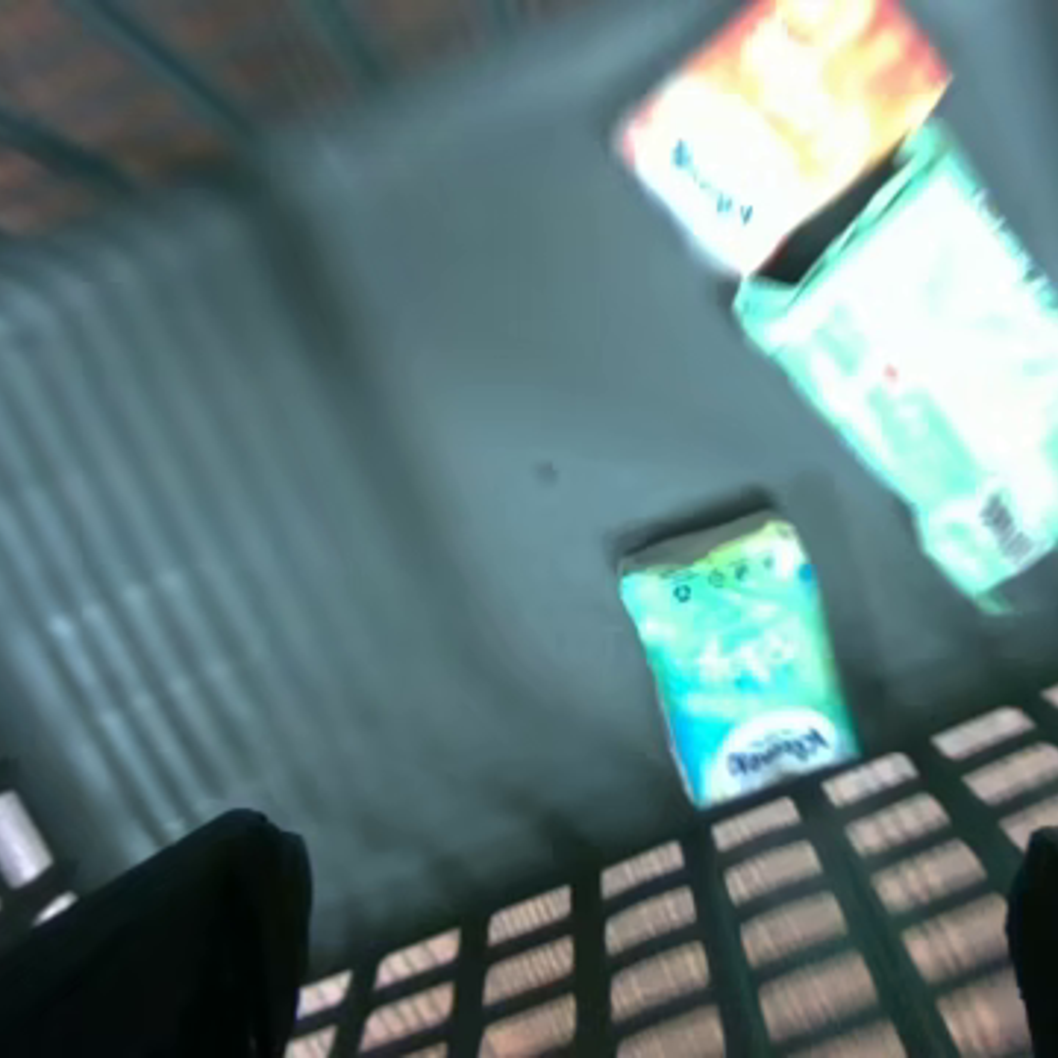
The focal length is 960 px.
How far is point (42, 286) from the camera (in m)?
0.265
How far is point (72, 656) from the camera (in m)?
0.288
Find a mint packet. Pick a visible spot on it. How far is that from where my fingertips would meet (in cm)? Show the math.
Where the fingertips would meet: at (641, 869), depth ≈ 9.5 cm
Mint packet: at (977, 395), depth ≈ 26.3 cm
Forward = object depth − fingertip depth = 26.3 − 9.5 = 16.8 cm
Right of the fingertips ≈ 9.1 cm
Down from the fingertips ≈ -7.1 cm
Distance = √(forward² + right² + down²) = √(16.8² + 9.1² + (-7.1)²) = 20.4 cm
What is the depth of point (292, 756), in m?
0.298
